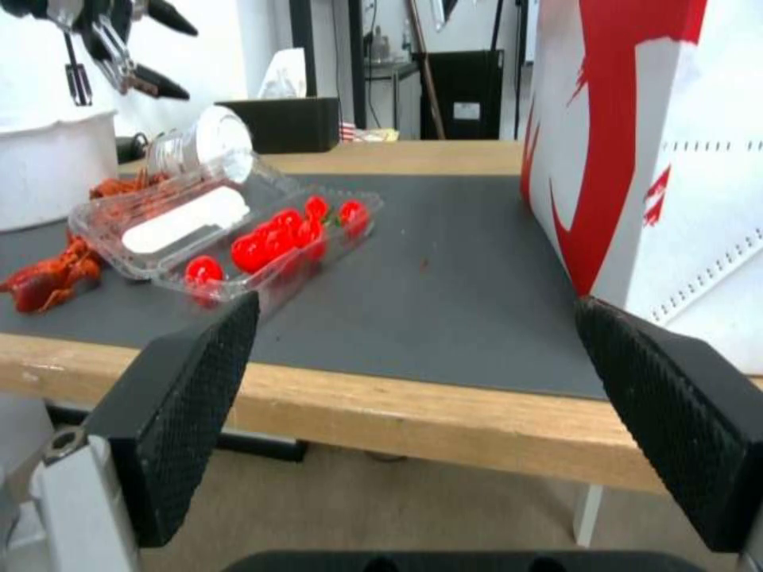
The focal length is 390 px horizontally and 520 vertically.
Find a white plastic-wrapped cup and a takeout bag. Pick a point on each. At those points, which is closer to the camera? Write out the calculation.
White plastic-wrapped cup: at (218, 132), depth ≈ 50.4 cm
Takeout bag: at (642, 185), depth ≈ 18.5 cm
Depths: 18.5 < 50.4
Closer: takeout bag
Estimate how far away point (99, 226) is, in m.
0.331
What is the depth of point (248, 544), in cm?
104.0
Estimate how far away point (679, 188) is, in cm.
17.7
